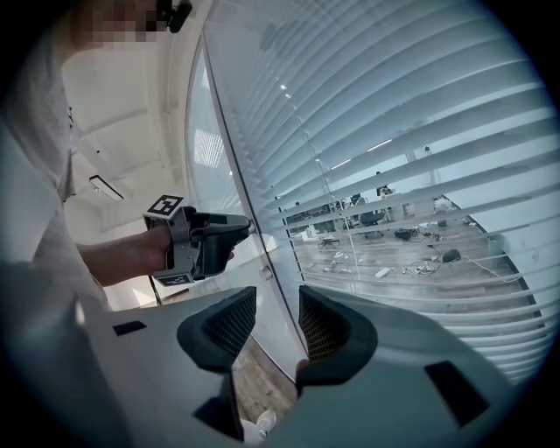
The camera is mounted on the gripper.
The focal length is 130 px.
From the camera's viewpoint, the farther of the spot at pixel (305, 233) and the spot at pixel (260, 157) is the spot at pixel (260, 157).
A straight line from the spot at pixel (260, 157) to the spot at pixel (269, 237) would be one hundred sixty-four millimetres long.
The distance between the lens and the spot at pixel (346, 262) is one hundred sixty-three millimetres.
The picture puts the spot at pixel (269, 237) at a depth of two hundred seventy-seven millimetres.
Of the spot at pixel (239, 207) and the spot at pixel (303, 139), nearest the camera position is the spot at pixel (303, 139).
